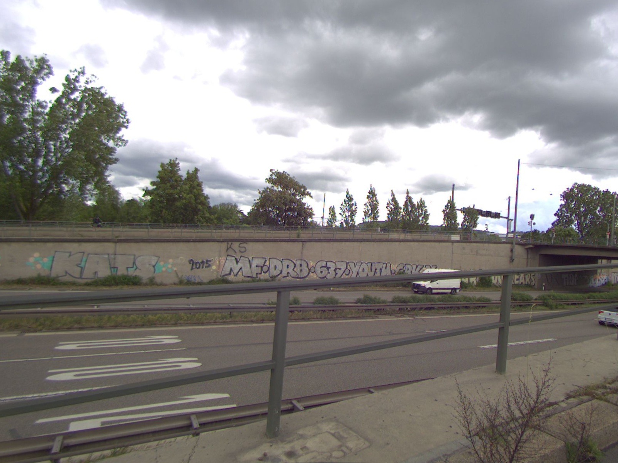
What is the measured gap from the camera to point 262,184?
48.2 meters

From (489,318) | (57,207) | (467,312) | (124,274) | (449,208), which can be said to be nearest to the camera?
(489,318)

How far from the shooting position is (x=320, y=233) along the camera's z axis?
46216 millimetres

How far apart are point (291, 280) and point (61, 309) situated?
2234cm

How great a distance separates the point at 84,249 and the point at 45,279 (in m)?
3.06

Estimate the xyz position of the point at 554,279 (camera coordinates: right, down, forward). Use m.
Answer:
(40.89, 7.61, 60.99)

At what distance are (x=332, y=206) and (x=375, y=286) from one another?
55.3 ft

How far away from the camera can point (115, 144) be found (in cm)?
4367

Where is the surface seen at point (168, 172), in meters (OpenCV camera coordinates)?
(-14.97, -6.03, 41.50)

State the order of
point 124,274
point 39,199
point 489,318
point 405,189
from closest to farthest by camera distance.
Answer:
point 489,318, point 124,274, point 39,199, point 405,189

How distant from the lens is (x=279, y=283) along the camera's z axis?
3589cm

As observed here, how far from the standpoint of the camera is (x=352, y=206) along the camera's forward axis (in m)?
61.2

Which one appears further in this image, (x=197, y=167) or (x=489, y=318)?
(x=197, y=167)

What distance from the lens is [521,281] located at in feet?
182

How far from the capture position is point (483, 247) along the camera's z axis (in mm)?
51692

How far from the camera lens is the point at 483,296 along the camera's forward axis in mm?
28718

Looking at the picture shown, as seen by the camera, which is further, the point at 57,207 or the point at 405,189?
the point at 405,189

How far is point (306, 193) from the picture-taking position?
49048 mm

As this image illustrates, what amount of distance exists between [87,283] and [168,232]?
10.2m

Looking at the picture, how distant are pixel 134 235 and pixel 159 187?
10981 millimetres

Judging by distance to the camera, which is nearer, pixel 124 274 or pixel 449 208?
pixel 124 274

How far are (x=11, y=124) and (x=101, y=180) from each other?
28.2 feet

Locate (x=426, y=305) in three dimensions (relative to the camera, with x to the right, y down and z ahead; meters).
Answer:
(8.25, 4.97, 26.20)
